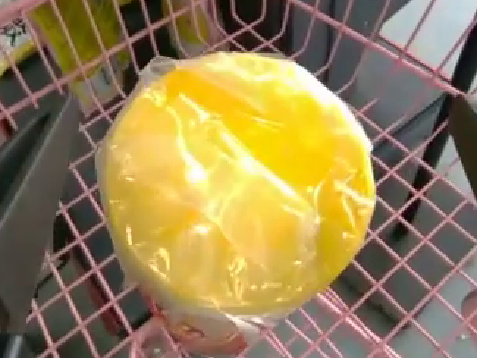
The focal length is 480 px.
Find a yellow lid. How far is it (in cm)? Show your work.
Pixel: (237, 172)
Edge pixels: (236, 53), (236, 313)
Size in the image = 313 − 53 = 260 px
Physical size ≈ 6.9 cm
Depth = focal length × physical size ÷ size in the image = 480 × 6.9 ÷ 260 = 12.7 cm
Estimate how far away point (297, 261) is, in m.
0.114
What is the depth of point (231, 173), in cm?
11.9
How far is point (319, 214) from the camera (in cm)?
11.8
